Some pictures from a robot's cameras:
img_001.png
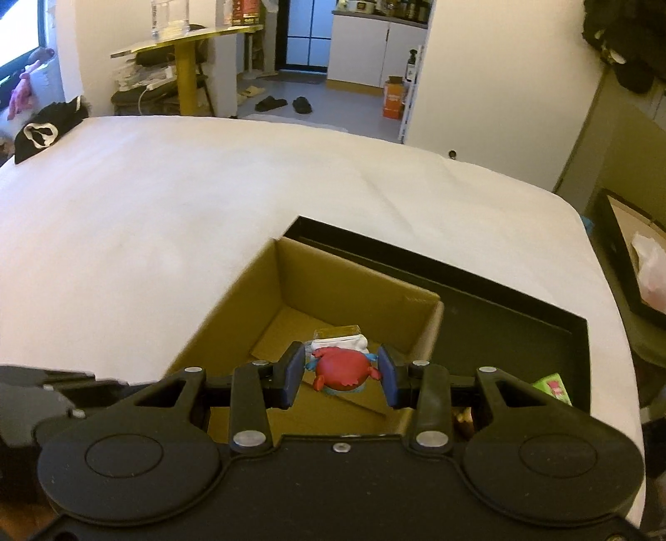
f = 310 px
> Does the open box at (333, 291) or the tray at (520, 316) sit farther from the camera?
the tray
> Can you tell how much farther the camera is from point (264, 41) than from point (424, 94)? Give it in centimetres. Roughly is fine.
110 cm
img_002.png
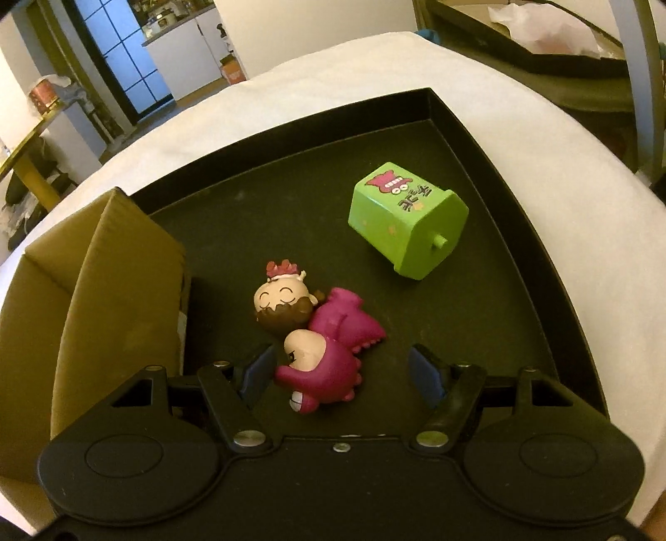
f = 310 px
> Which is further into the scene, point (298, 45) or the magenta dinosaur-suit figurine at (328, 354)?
point (298, 45)
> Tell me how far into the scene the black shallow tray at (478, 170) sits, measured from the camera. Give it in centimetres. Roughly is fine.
18 cm
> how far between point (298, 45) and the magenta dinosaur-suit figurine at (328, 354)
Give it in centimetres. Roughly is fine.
151 cm
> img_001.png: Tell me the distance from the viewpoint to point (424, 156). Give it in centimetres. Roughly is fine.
62 cm
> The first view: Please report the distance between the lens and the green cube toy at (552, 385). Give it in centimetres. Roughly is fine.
24 cm
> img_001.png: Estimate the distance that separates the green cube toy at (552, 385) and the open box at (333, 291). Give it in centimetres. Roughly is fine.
24 cm
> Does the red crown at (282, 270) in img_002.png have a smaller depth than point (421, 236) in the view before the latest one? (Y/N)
Y
